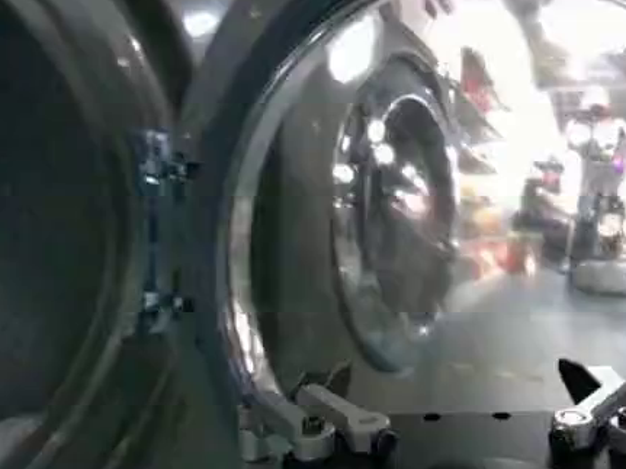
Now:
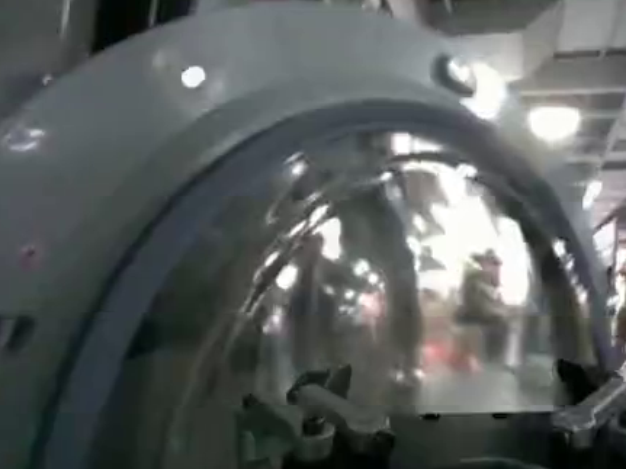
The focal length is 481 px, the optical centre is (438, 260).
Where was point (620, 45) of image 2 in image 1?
out of view
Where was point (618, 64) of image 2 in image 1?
out of view
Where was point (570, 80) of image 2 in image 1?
out of view
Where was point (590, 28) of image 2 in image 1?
out of view
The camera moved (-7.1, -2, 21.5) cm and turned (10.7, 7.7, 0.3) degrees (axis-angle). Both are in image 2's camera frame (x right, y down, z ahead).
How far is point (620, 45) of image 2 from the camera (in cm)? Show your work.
Match in image 1: out of view, so can't triangulate
Depth ≈ 573.3 cm
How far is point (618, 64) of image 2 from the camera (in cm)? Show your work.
Match in image 1: out of view, so can't triangulate
Depth ≈ 624.5 cm
